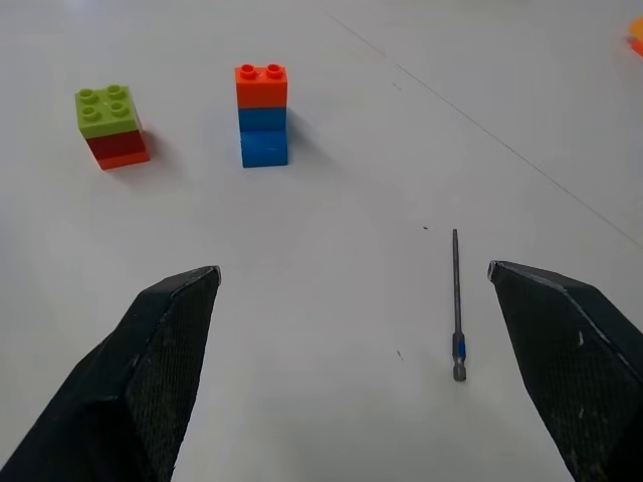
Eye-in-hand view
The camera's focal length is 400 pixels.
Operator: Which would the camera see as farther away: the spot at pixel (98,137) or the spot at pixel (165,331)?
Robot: the spot at pixel (98,137)
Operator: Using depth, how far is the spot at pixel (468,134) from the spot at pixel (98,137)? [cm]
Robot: about 26.5 cm
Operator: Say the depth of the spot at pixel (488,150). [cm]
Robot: about 30.5 cm
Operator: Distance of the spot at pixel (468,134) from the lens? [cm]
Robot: about 31.2 cm
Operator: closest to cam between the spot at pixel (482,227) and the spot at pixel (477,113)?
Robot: the spot at pixel (482,227)
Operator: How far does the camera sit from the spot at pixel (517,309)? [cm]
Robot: about 8.9 cm
